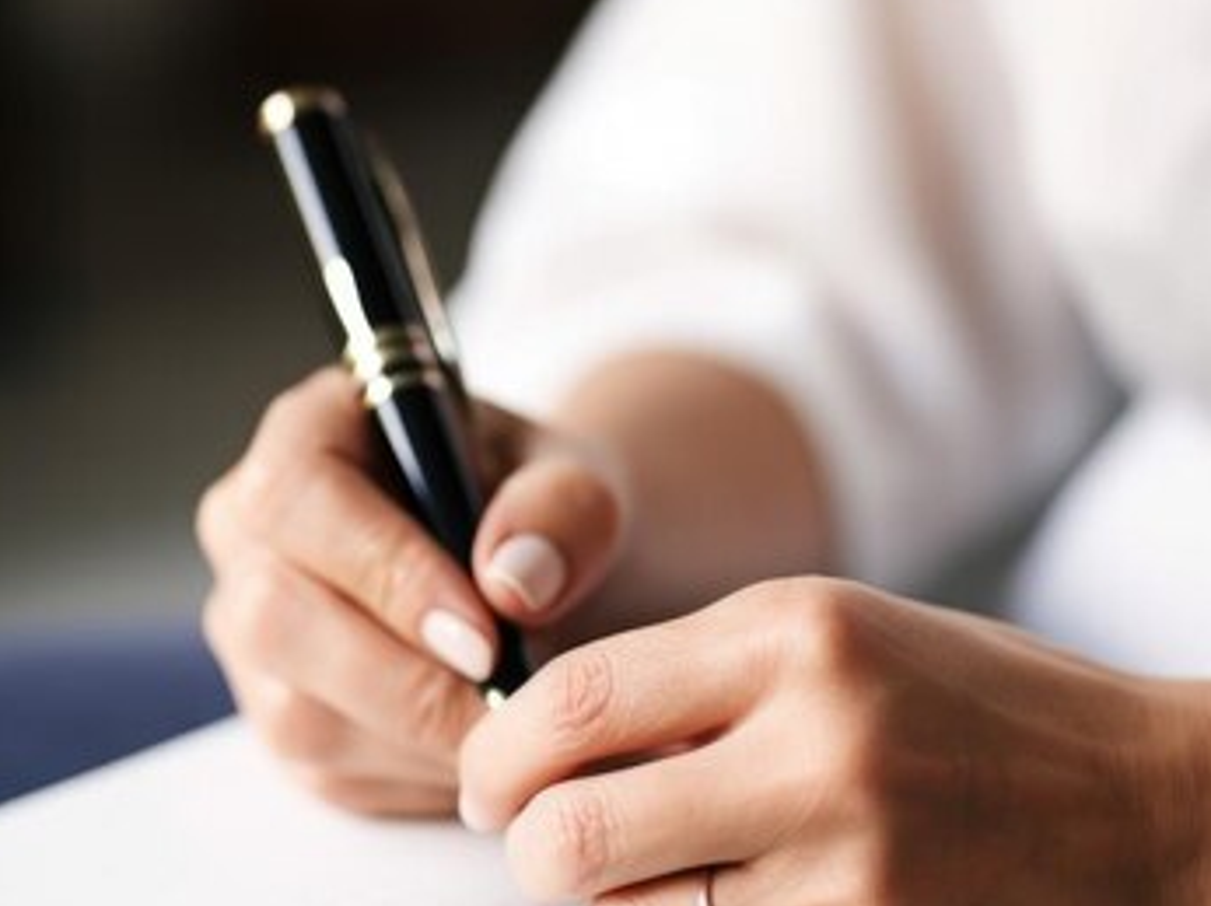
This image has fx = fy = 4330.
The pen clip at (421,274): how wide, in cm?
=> 0.4 cm
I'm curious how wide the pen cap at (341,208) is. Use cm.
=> 1.3 cm
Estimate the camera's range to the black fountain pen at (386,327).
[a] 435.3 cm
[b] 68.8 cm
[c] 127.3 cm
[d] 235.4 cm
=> b
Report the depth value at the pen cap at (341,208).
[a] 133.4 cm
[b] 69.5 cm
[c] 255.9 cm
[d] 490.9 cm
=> b
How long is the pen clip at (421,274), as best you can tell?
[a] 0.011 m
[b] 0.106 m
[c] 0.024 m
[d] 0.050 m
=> d
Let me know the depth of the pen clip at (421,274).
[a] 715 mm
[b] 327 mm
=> a
